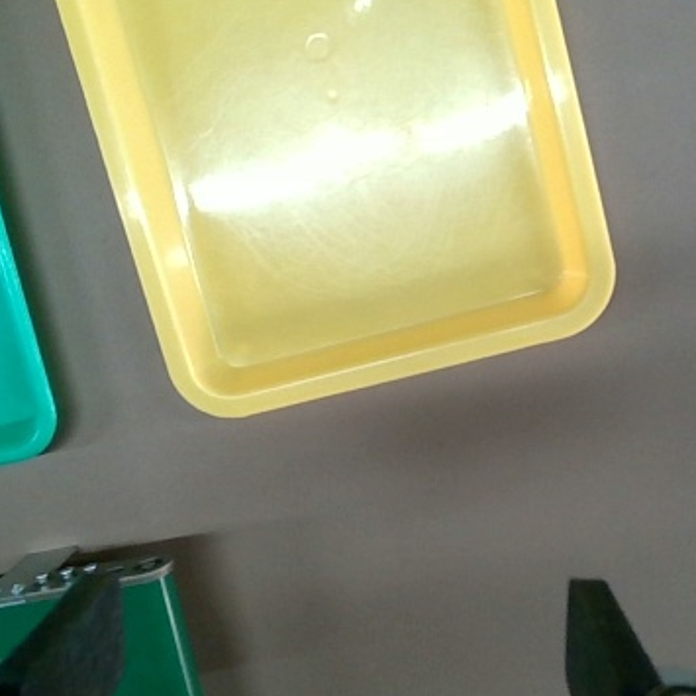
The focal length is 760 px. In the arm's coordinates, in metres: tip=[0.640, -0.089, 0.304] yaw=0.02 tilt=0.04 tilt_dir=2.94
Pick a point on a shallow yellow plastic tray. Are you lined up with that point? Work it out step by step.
Shallow yellow plastic tray: pixel (316, 38)
Where the gripper would land: (401, 371)
Error right in the picture ≈ -0.048 m
Error up in the picture ≈ 0.195 m
Picture right, in the arm's axes = (cos(yaw), sin(yaw)) = (cos(0.02), sin(0.02)) = (1.000, 0.020)
Picture up, in the arm's axes = (-sin(yaw), cos(yaw)) = (-0.020, 1.000)
Move = error right · picture right + error up · picture up = -0.048 · (1.000, 0.020) + 0.195 · (-0.020, 1.000) = (-0.052, 0.194) m
New position = tip + move = (0.640, -0.089) + (-0.052, 0.194) = (0.588, 0.105) m
Distance to move = √((-0.052)² + 0.194²) = 0.201 m
Lined up (within 0.02 m)? 0.201 ≥ 0.02, so no
